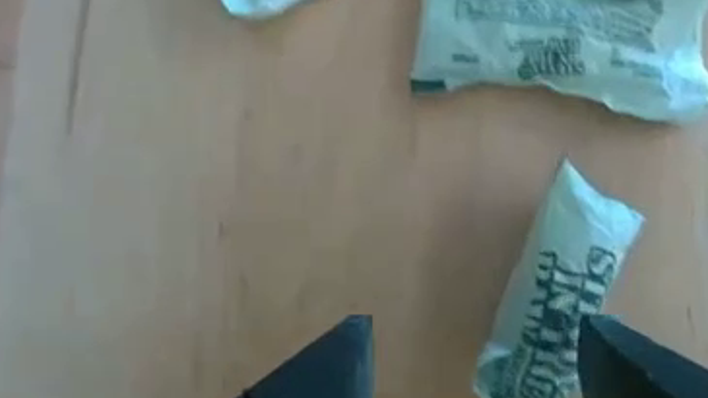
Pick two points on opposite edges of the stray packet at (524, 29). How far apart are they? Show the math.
True size ≈ 5.6 cm
Edge pixels: (422, 18), (701, 50)
Size in pixels = √((701 − 422)² + (50 − 18)²) = 281 px
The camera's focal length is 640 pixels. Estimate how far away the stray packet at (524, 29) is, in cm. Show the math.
Depth = focal length × true size / size in pixels = 640 × 5.6 / 281 = 12.8 cm
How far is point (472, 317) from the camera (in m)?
0.120
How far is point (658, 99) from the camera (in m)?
0.121
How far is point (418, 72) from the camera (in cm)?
12.1
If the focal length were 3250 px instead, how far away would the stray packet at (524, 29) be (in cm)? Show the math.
Depth = focal length × true size / size in pixels = 3250 × 5.6 / 281 = 64.8 cm
